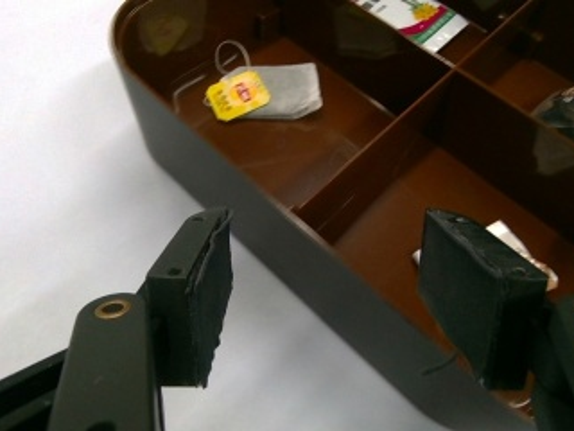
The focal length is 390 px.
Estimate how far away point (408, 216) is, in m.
0.20
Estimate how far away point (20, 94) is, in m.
0.22
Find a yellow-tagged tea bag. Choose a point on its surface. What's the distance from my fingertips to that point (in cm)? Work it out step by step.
Where the fingertips would meet: at (327, 237), depth ≈ 11.2 cm
Yellow-tagged tea bag: at (237, 94), depth ≈ 22.1 cm
Ahead = object depth - fingertip depth = 22.1 - 11.2 = 10.9 cm
Right of the fingertips ≈ -4.1 cm
Down from the fingertips ≈ -7.5 cm
Total distance = √(ahead² + right² + down²) = √(10.9² + (-4.1)² + (-7.5)²) = 13.9 cm
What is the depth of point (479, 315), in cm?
7.2
